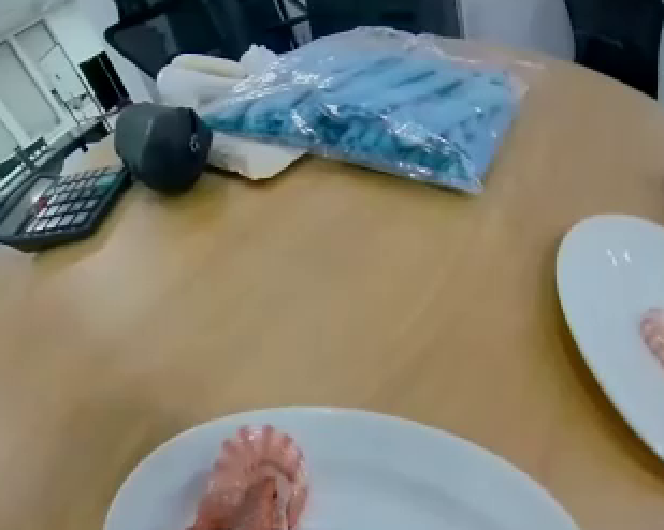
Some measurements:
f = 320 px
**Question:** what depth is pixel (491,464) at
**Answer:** The camera is 91mm from pixel (491,464).

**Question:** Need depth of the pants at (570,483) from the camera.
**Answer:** This photo doesn't show any pants.

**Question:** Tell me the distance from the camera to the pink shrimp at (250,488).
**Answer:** The depth is 95mm.

